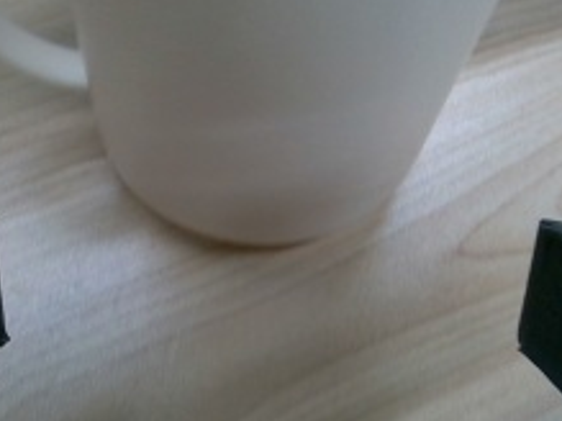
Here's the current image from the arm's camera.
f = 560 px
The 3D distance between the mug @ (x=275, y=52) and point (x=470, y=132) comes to 9 centimetres.
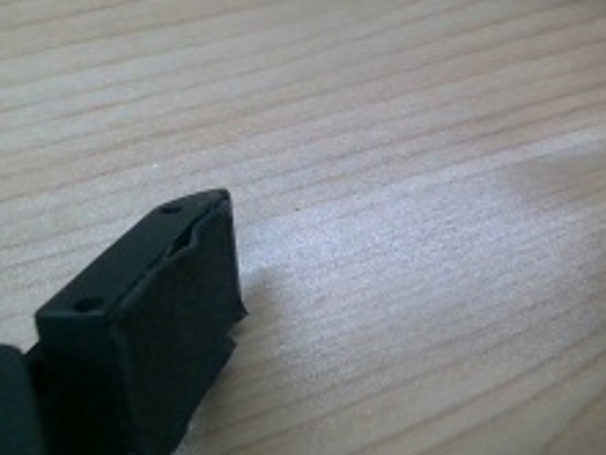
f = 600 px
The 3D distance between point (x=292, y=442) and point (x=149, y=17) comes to 10 centimetres.
